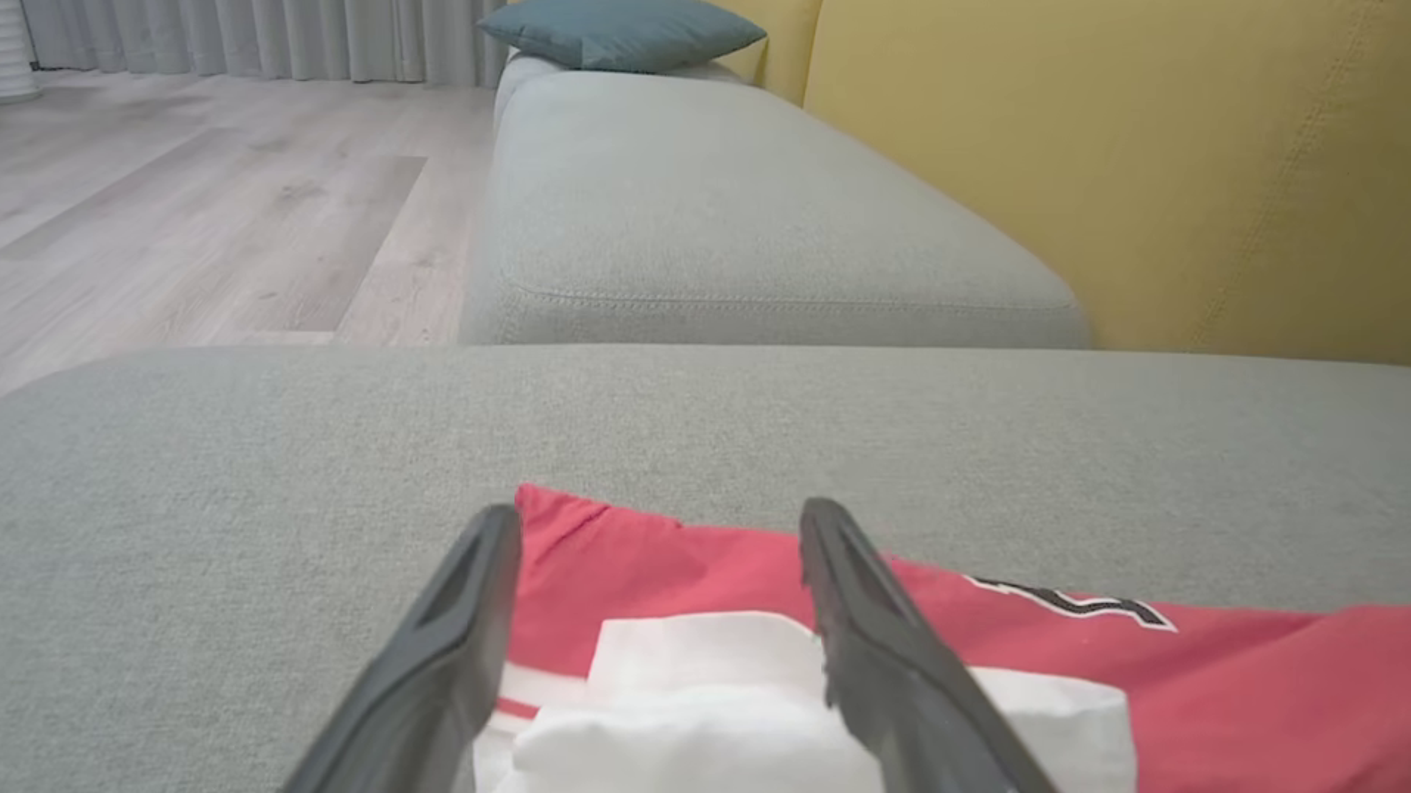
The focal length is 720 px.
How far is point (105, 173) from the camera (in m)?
1.827
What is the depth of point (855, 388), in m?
0.373
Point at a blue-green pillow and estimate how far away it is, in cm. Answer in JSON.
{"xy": [633, 30], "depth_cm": 147.1}
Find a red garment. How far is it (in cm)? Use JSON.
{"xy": [1367, 737], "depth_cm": 17.9}
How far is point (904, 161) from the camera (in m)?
1.054
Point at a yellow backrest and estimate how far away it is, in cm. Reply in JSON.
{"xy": [1249, 96], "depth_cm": 54.1}
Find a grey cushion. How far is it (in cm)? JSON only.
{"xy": [37, 668], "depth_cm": 20.2}
